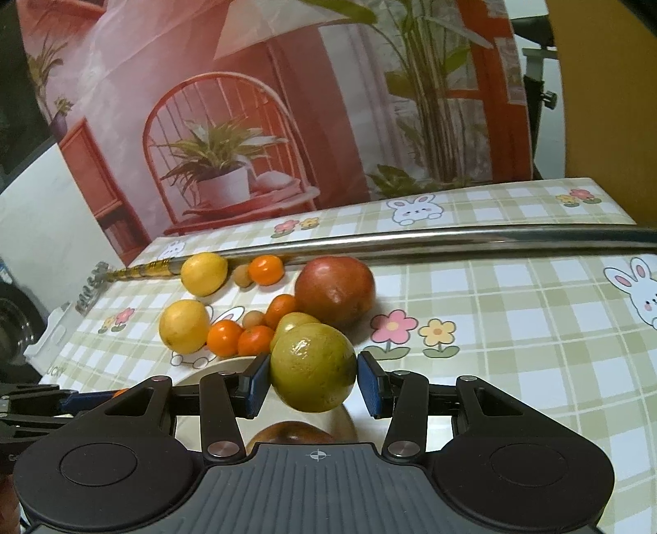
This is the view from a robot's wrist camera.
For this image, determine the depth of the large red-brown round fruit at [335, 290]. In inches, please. 9.8 inches
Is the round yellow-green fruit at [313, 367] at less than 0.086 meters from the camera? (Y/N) N
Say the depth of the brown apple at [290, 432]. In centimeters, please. 13.4 centimeters
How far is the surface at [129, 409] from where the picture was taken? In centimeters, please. 7.2 centimeters
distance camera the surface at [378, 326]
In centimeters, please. 26.6 centimeters
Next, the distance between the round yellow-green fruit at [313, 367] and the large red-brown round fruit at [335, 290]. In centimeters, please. 13.2 centimeters
